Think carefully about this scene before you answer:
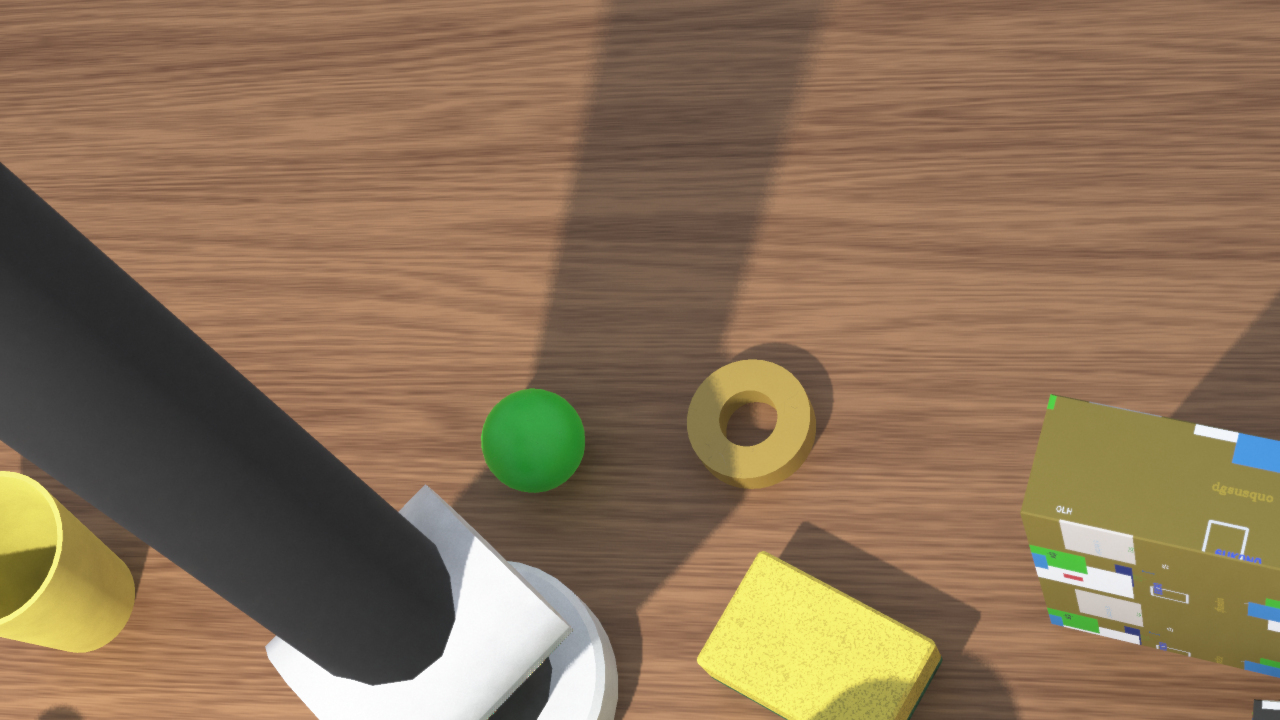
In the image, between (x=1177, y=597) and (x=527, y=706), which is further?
(x=527, y=706)

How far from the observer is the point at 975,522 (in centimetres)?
111.8

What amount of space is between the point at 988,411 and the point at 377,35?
454mm

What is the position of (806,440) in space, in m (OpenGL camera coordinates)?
(0.089, -0.043, -1.140)

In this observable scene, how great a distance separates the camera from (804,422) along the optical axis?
1.141 meters

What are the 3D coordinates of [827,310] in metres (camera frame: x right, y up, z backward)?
(0.104, 0.027, -1.181)

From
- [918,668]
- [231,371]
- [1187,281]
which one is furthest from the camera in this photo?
[1187,281]

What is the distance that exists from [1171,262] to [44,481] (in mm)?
661

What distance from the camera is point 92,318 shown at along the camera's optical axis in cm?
75.0

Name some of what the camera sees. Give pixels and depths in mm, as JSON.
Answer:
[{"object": "cup", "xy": [74, 583], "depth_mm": 1141}, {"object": "ball", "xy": [533, 440], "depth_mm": 1137}]

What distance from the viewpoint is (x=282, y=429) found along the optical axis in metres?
0.863

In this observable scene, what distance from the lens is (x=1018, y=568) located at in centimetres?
110.4

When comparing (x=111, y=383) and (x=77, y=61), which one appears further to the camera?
(x=77, y=61)

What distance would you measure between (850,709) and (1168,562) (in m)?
0.212

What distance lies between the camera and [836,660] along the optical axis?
1074mm

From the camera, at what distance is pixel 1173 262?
1.142 m

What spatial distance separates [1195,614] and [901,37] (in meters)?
0.404

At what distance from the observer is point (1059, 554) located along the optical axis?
3.134ft
